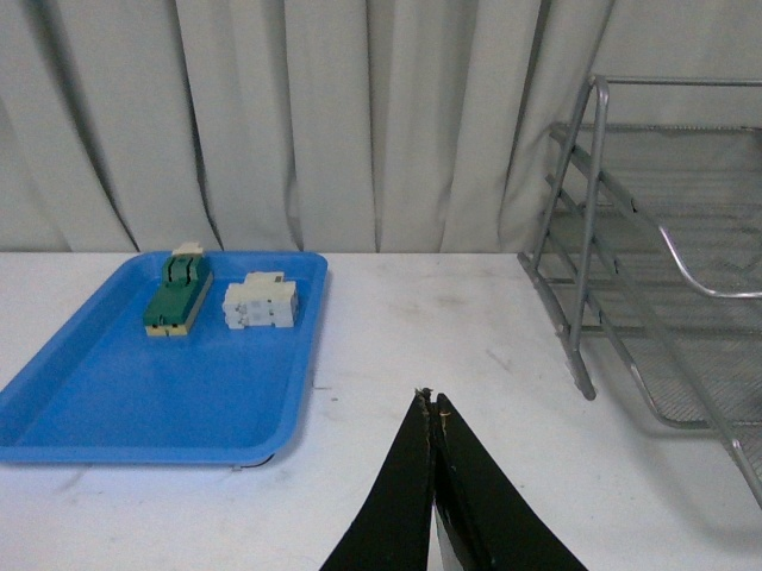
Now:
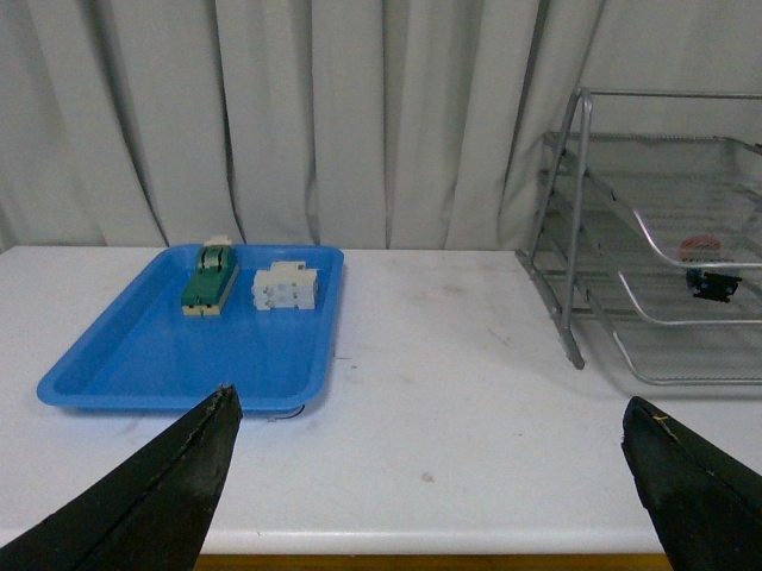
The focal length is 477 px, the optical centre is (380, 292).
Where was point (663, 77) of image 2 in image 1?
[688, 60]
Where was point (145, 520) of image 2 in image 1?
on the gripper
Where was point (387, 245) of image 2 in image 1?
[377, 248]
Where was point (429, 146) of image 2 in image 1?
[421, 141]
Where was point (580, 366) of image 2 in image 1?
[590, 397]
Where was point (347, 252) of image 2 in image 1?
[332, 258]
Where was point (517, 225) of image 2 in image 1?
[519, 226]
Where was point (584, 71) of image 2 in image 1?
[596, 54]
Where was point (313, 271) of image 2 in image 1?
[292, 284]
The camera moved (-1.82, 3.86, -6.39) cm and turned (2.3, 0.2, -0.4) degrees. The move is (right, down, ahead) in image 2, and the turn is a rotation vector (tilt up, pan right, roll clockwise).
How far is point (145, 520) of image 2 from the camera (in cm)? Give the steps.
In image 1: it moves with the camera, so can't triangulate
Estimated depth ≈ 6.8 cm
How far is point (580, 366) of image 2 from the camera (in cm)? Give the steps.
In image 1: (590, 397)
Lens distortion: small
With the camera's turn undone = (590, 397) rotated by (-2.3, -0.2, 0.4) degrees = (589, 419)
Parallax in y = 419 − 366 = 53 px
Pixels from centre = 419 − 292 = 127 px
Depth = (focal length × move down − pixels from centre × move ahead) ÷ parallax = (477 × 3.86 − 127 × (-6.39)) ÷ 53 = (1841.22 − (-811.53)) ÷ 53 = 2652.75 ÷ 53 = 50.1 cm
